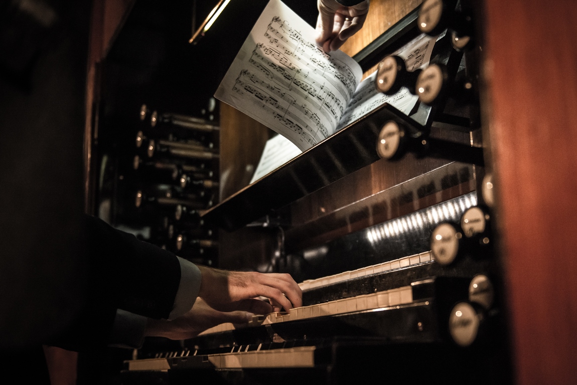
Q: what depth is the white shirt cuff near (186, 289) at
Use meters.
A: 1.26
